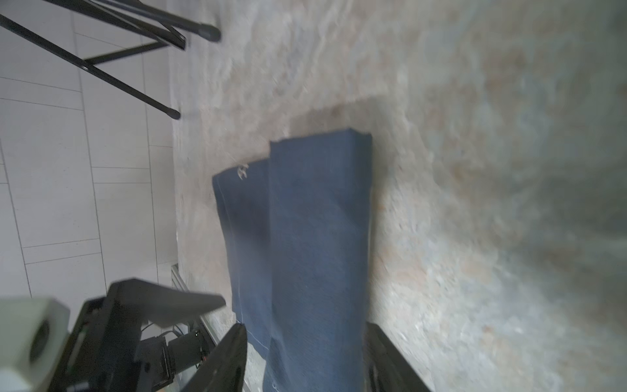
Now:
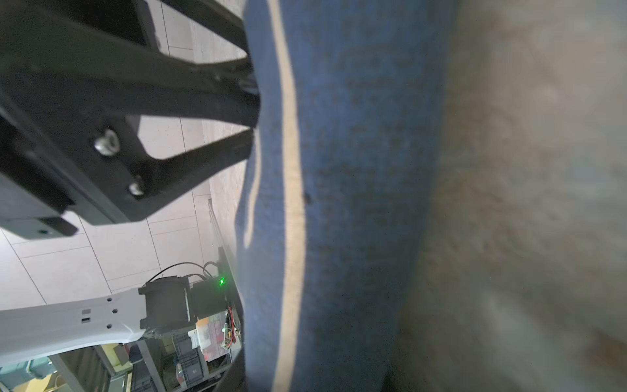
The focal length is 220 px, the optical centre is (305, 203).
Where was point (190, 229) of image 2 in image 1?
hidden
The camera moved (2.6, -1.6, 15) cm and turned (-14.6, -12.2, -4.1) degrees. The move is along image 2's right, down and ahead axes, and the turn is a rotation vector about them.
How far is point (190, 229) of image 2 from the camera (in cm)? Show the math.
Same point in image 1: hidden, so can't triangulate
Depth by eye ≈ 69.2 cm
